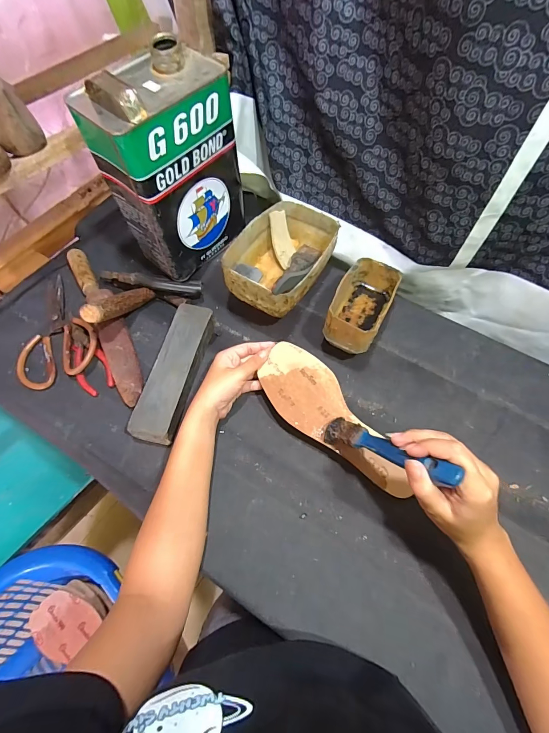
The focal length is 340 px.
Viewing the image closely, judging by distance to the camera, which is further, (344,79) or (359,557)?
(344,79)

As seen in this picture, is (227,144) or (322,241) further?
(322,241)

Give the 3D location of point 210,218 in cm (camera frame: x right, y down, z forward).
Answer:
(-9.6, -22.3, 51.0)

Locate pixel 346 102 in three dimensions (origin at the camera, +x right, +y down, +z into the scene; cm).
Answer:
(11.7, -42.6, 54.5)

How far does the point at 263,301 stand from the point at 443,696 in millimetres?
468

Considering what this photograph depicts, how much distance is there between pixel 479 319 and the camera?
72.9cm

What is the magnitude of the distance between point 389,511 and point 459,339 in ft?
0.905

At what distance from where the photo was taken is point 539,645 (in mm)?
269

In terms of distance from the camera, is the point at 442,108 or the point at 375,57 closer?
the point at 442,108

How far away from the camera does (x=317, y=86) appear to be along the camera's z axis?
546 mm

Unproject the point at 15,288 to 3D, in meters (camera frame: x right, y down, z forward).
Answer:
(-0.407, -0.122, 0.533)

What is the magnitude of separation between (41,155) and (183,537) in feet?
1.588

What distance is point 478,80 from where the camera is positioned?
16.05 inches

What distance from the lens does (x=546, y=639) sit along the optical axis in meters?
0.272

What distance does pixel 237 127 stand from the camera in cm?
60.0

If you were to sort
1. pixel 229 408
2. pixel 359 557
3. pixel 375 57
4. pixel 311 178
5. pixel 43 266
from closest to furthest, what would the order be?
pixel 359 557, pixel 229 408, pixel 375 57, pixel 43 266, pixel 311 178

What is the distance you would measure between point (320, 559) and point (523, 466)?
0.297 m

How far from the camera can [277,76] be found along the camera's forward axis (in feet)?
1.944

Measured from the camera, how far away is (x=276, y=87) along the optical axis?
602 millimetres

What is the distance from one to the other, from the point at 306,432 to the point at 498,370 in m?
0.293

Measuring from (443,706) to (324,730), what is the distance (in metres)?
0.195

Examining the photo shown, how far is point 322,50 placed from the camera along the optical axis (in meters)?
0.513

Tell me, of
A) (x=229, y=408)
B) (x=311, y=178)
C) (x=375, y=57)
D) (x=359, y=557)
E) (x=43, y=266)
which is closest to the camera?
(x=359, y=557)
